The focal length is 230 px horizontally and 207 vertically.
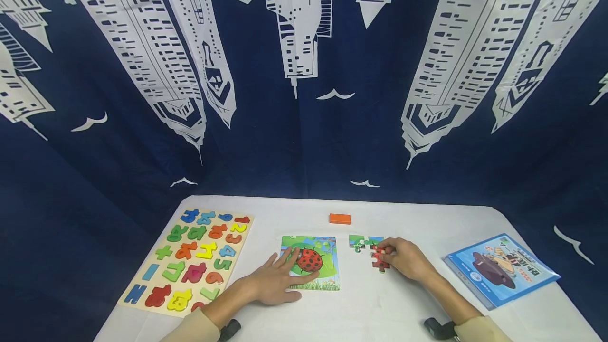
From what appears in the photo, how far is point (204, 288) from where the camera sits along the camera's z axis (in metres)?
0.522

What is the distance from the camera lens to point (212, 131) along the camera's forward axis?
0.553m

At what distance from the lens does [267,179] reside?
687 millimetres

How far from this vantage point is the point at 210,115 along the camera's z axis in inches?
20.37

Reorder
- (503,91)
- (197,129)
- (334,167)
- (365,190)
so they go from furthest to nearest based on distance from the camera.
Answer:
(365,190) > (334,167) > (197,129) > (503,91)

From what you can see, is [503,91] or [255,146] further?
[255,146]

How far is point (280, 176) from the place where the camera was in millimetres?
666

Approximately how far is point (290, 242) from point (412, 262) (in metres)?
0.296

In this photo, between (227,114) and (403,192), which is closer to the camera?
(227,114)

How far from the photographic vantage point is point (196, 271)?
55.4cm

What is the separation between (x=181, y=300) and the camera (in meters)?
0.503

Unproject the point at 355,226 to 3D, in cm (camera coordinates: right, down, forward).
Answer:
(16.7, 17.9, 65.9)

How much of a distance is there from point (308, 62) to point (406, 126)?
268mm

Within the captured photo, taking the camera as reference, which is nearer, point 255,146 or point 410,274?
point 410,274

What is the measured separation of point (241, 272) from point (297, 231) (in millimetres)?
183

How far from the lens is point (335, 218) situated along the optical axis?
0.673m

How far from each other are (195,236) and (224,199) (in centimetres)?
15.9

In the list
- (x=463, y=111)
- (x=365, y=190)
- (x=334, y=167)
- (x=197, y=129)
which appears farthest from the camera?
(x=365, y=190)

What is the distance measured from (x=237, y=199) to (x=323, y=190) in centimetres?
28.5

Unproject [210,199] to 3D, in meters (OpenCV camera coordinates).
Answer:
(-0.289, 0.102, 0.749)

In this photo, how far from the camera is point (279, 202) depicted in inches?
29.22

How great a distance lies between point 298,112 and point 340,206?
39.3 cm

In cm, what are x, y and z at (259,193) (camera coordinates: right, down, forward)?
(-12.7, 7.8, 74.2)
